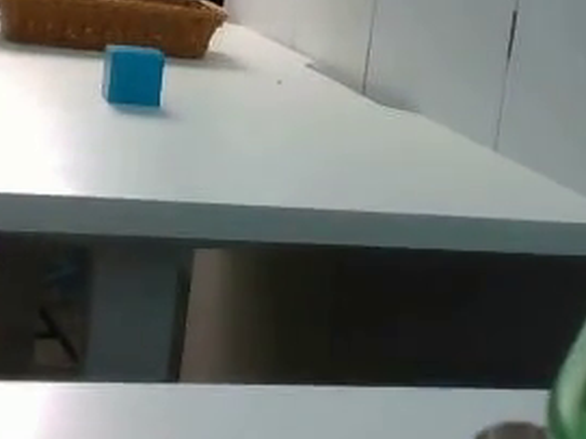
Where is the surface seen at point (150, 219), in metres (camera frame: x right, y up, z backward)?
(-0.093, 0.000, -0.860)

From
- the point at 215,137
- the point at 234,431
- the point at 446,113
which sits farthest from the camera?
the point at 446,113

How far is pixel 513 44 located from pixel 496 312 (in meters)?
0.270

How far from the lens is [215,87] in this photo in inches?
56.02

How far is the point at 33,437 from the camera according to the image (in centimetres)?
48.7

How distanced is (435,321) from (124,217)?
1.327ft

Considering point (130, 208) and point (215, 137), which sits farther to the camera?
point (215, 137)

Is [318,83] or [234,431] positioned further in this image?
[318,83]

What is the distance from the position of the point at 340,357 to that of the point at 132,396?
0.851m

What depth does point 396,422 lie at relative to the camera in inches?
21.42

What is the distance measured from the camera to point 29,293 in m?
2.054

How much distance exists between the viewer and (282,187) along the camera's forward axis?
3.107ft

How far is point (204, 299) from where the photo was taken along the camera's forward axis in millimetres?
1892

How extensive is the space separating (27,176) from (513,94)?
492 mm

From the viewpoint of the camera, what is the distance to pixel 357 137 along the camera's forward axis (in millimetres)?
1202

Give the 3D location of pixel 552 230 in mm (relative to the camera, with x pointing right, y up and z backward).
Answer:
(187, -8, -945)

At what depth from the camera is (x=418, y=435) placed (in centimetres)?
53.2

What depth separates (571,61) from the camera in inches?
42.64

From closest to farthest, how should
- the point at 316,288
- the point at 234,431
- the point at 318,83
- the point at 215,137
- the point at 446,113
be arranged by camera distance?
1. the point at 234,431
2. the point at 215,137
3. the point at 446,113
4. the point at 316,288
5. the point at 318,83

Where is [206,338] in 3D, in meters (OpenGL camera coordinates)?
(-0.121, -0.167, -1.867)

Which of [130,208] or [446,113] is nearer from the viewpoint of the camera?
[130,208]

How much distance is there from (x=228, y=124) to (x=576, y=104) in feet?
1.039

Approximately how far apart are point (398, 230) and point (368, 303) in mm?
405
